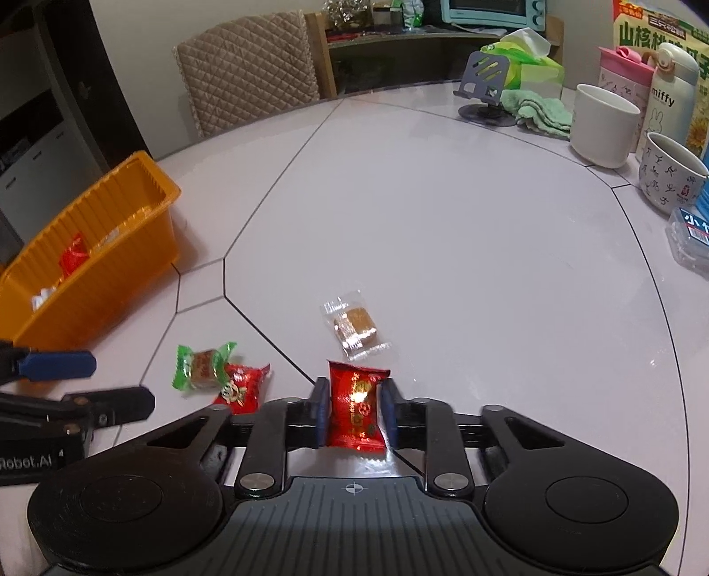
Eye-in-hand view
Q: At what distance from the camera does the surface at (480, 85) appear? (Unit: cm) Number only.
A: 33.6
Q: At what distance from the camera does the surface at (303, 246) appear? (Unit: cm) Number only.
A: 26.2
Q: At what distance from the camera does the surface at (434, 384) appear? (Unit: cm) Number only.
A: 17.8
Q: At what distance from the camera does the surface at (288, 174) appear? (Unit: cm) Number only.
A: 33.9
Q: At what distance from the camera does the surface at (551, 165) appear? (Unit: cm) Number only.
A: 29.5
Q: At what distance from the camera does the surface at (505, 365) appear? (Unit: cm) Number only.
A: 17.7
